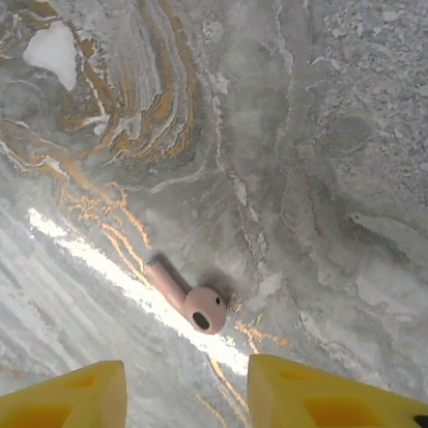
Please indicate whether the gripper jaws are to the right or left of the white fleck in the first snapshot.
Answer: right
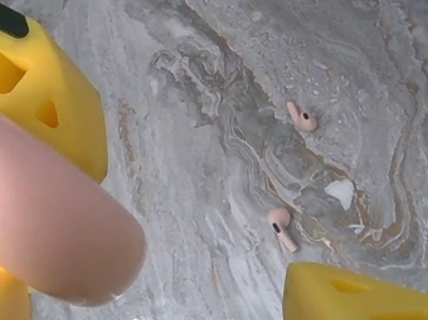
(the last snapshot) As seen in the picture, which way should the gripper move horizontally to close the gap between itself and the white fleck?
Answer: right
